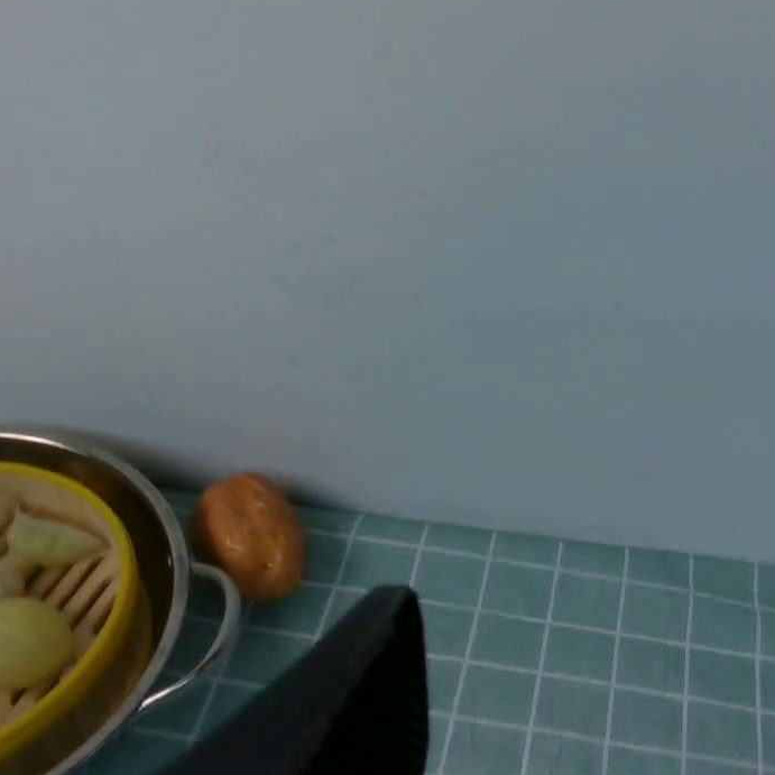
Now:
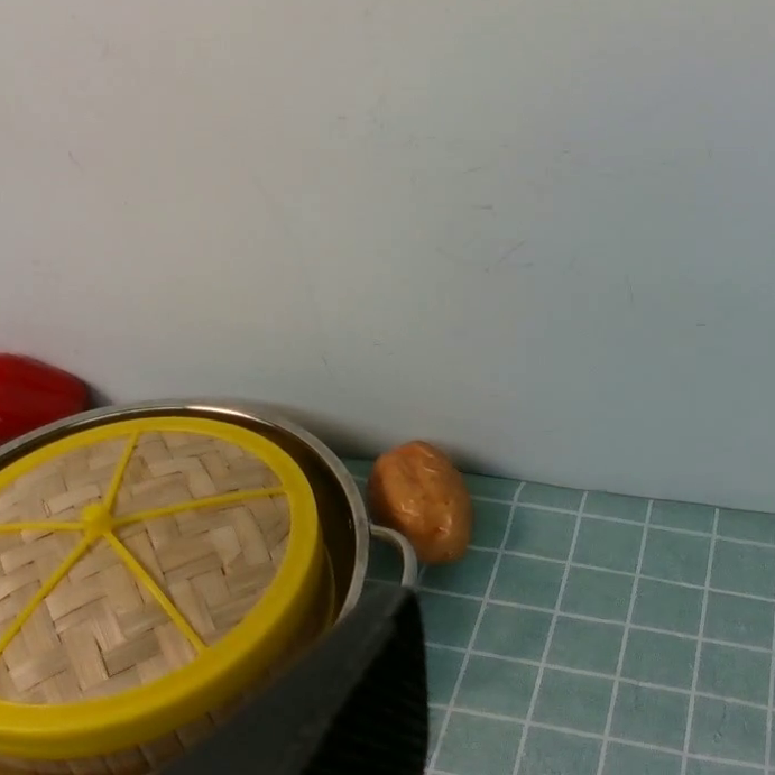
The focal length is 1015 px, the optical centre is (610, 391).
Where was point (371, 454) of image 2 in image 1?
[196, 485]
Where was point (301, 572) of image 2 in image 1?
[110, 616]
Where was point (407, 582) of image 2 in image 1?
[229, 621]
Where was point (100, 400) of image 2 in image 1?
out of view
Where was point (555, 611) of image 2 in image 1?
hidden
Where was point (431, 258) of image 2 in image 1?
[263, 283]
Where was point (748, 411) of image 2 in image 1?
[591, 444]
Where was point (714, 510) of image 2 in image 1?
[558, 543]
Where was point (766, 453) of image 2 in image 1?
[609, 486]
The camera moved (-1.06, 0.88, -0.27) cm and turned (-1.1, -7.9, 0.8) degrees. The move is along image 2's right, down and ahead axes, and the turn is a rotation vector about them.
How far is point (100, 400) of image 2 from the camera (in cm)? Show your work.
Match in image 1: out of view, so can't triangulate
Depth by eye ≈ 75.8 cm
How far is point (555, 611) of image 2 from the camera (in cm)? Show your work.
Match in image 1: hidden, so can't triangulate
Depth by eye ≈ 66.3 cm
